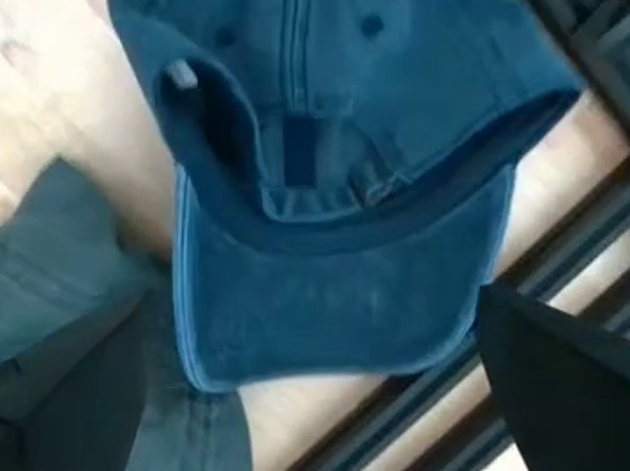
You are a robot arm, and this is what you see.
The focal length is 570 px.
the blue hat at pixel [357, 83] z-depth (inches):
10
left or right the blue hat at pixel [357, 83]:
right
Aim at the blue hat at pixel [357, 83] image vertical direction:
up
